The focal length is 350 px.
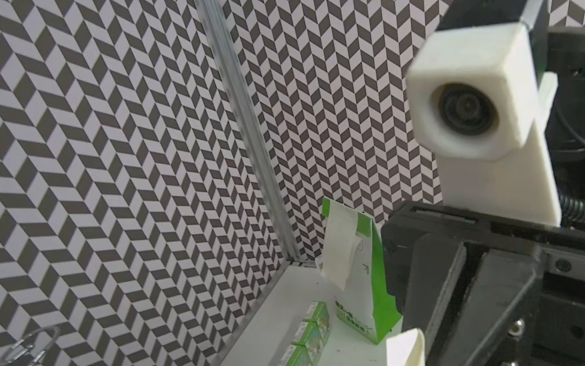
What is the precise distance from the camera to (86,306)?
0.553m

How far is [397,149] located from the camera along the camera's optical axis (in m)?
0.689

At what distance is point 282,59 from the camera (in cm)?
71.9

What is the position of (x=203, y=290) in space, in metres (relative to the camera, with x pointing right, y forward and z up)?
(-0.162, 0.718, -0.200)

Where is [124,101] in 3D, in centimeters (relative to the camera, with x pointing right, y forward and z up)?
(-23.3, 60.2, 10.7)

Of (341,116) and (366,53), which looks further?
(341,116)

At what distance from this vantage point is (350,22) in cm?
63.0

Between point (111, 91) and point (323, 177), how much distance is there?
402 millimetres

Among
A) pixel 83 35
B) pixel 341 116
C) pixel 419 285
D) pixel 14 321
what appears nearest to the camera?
pixel 419 285

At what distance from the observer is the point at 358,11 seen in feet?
2.019

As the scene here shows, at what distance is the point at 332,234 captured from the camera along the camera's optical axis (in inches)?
23.36

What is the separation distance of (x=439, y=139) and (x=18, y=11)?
54.8 centimetres

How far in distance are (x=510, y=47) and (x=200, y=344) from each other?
744 millimetres

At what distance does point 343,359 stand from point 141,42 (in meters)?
0.596

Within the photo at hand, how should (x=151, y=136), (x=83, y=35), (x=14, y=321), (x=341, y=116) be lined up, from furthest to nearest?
(x=341, y=116) → (x=151, y=136) → (x=83, y=35) → (x=14, y=321)

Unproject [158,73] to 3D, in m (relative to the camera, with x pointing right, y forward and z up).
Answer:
(-0.201, 0.647, 0.159)

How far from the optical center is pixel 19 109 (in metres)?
0.504

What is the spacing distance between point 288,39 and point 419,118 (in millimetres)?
628

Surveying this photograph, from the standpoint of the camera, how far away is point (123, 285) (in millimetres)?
595

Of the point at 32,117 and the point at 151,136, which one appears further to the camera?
the point at 151,136

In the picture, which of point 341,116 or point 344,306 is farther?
point 341,116

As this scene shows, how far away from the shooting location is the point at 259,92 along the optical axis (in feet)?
2.536

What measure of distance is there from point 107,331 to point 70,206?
0.179m
